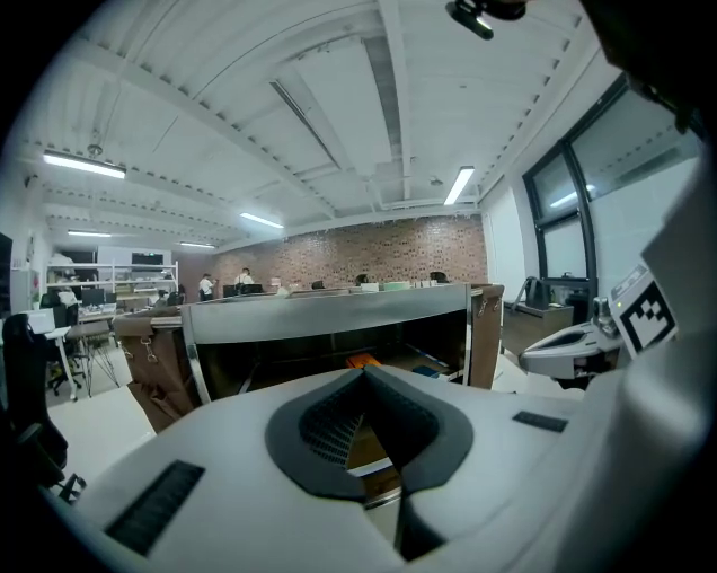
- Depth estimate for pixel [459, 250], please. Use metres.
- The distance between the lens and pixel [459, 250] is 3.49m.
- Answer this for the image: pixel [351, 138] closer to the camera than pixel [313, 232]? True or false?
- true
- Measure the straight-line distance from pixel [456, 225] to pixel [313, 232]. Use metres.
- A string stretched from pixel [456, 225] to pixel [313, 232] would measure 3.49m.
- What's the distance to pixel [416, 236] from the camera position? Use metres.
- The distance between the lens and pixel [416, 236] is 3.71m.
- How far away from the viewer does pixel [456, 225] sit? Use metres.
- Along the camera's viewing axis, pixel [456, 225] is 3.49m out.
